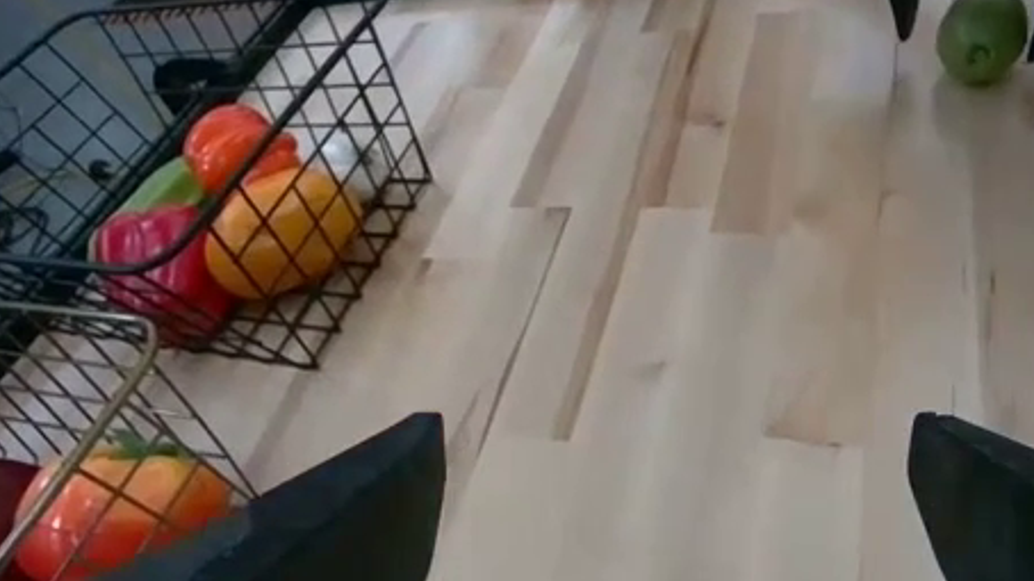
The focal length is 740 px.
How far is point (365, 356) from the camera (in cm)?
41.3
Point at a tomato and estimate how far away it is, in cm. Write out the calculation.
Pixel: (285, 226)
Edges: (271, 176), (295, 288)
Apparent size = sqrt((295 - 271)^2 + (288 - 176)^2) = 115 px
Actual size ≈ 6.6 cm
Depth = focal length * actual size / apparent size = 740 * 6.6 / 115 = 42.5 cm
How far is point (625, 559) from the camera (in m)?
0.305
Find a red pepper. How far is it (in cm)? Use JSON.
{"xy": [176, 295], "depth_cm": 41.7}
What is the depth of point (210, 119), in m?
0.464
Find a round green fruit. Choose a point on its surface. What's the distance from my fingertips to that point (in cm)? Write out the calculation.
Where the fingertips would meet: pixel (682, 443), depth ≈ 11.0 cm
Round green fruit: pixel (985, 23), depth ≈ 40.6 cm
Ahead = object depth - fingertip depth = 40.6 - 11.0 = 29.6 cm
Right of the fingertips ≈ 19.5 cm
Down from the fingertips ≈ -18.0 cm
Distance = sqrt(ahead^2 + right^2 + down^2) = sqrt(29.6^2 + 19.5^2 + (-18.0)^2) = 39.8 cm
